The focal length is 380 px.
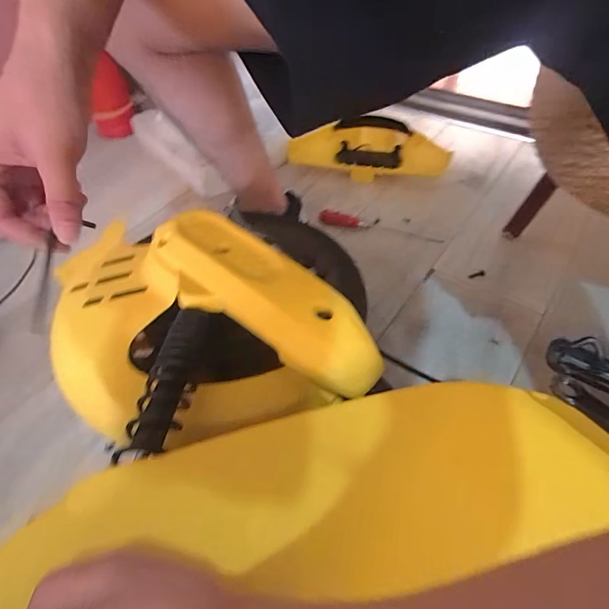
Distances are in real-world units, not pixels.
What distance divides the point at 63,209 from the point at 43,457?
432 mm

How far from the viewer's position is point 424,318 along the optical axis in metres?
0.653

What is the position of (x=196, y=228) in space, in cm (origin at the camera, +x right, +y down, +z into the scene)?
(-12.3, -8.7, 43.6)

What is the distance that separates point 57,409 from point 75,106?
1.603 feet

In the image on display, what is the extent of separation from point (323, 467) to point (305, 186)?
75.6 cm

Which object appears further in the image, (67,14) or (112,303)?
(112,303)

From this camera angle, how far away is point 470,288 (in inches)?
26.77

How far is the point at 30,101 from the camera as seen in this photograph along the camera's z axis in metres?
0.250

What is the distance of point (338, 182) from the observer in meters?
0.864

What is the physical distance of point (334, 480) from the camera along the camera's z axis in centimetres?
24.4

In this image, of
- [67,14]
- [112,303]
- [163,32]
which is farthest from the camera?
[112,303]

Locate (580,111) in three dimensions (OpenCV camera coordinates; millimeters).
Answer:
(363, -254, 502)

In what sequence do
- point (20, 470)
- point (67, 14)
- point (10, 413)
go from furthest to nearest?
1. point (10, 413)
2. point (20, 470)
3. point (67, 14)

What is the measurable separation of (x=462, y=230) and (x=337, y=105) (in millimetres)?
451

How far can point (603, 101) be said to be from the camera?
0.954 feet

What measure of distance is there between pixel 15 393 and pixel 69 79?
0.547 m

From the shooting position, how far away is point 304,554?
8.30 inches

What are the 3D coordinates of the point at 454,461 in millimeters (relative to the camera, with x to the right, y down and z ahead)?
(100, 105, 255)

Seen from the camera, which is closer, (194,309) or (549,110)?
(194,309)

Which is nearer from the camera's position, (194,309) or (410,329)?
(194,309)

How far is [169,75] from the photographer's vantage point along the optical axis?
17.51 inches

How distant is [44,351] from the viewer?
0.650m

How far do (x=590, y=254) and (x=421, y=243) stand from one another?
30.2 centimetres
